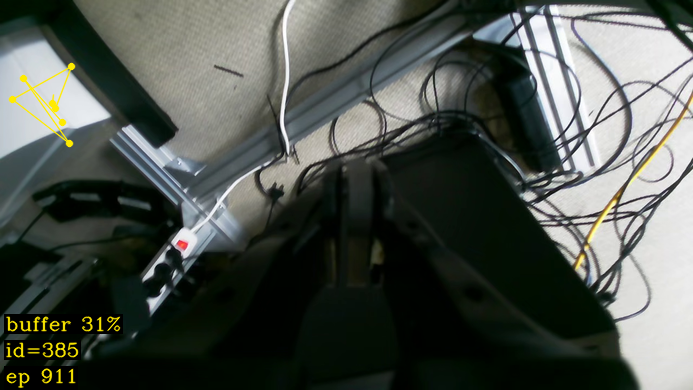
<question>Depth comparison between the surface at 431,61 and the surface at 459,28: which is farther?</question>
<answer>Farther: the surface at 431,61</answer>
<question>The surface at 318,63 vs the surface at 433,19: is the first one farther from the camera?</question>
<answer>yes</answer>
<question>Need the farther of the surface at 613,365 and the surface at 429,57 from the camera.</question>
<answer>It's the surface at 429,57.</answer>
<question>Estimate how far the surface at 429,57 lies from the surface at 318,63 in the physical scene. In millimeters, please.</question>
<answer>roughly 186 mm</answer>
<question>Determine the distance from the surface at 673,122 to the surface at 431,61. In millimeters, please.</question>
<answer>approx 427 mm</answer>
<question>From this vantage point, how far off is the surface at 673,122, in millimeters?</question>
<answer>The depth is 490 mm.</answer>
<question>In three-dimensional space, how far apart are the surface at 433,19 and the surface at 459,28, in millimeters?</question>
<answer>roughly 43 mm</answer>
